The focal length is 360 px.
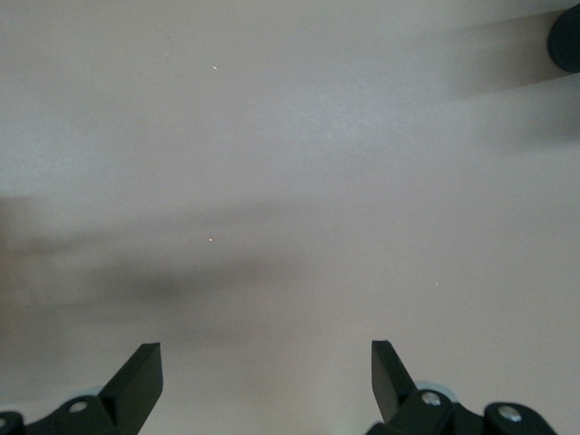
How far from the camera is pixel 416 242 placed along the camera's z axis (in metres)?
0.595

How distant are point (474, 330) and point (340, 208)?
0.321m

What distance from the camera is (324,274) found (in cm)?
60.7

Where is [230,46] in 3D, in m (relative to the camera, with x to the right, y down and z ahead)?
(-0.092, -0.264, 0.550)

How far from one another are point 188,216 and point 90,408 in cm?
50.7

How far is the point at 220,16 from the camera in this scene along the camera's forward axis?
54.3cm

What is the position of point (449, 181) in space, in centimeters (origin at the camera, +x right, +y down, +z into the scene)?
(25.8, -5.8, 57.7)

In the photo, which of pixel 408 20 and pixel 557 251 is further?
pixel 557 251

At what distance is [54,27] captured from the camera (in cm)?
54.9

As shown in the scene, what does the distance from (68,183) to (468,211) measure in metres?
0.662

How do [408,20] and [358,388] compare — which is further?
[358,388]

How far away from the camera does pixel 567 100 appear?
551 millimetres

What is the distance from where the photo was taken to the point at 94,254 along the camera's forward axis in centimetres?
60.9

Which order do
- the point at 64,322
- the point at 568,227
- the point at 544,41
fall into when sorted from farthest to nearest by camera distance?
the point at 64,322
the point at 568,227
the point at 544,41

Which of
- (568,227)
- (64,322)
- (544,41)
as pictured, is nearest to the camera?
(544,41)

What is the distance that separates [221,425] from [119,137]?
21.43 inches

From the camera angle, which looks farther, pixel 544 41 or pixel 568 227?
pixel 568 227

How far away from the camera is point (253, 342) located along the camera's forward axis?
63.0cm

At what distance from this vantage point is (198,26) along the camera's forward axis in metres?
0.546

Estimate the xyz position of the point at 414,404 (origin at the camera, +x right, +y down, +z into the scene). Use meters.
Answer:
(0.037, 0.055, 0.104)

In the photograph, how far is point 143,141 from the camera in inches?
22.67

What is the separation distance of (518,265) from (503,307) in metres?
0.077

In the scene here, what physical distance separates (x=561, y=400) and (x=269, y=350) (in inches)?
21.03
